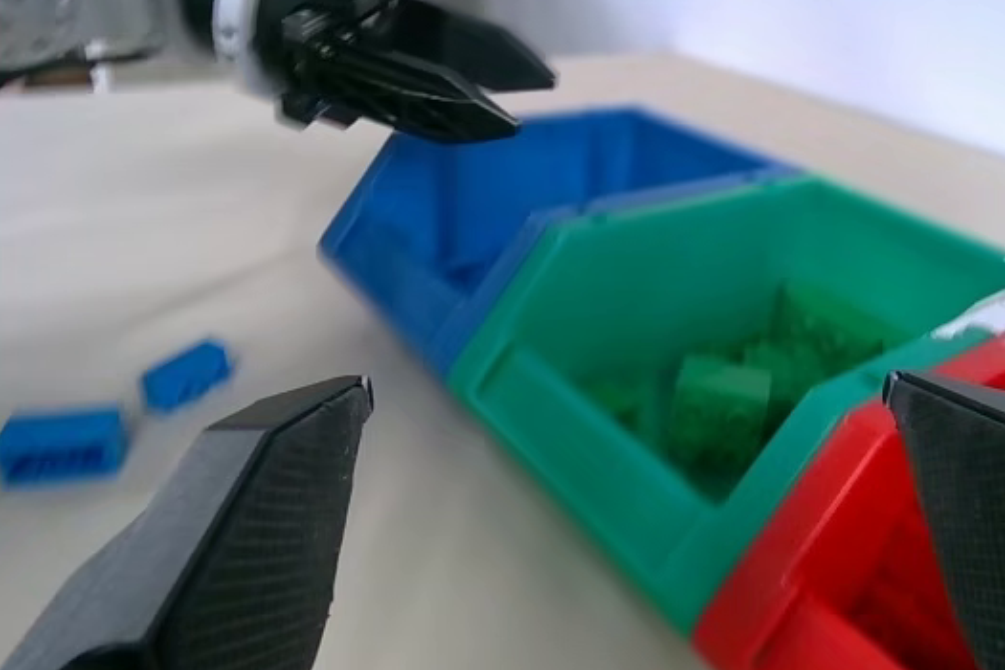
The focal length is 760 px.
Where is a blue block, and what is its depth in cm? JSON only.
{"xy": [81, 443], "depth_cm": 23.9}
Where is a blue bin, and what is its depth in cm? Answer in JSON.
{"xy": [439, 224], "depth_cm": 35.5}
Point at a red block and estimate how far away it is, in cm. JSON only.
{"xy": [829, 626], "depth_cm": 16.3}
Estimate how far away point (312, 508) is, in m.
0.080
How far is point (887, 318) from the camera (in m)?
0.306
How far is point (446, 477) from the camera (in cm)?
25.5
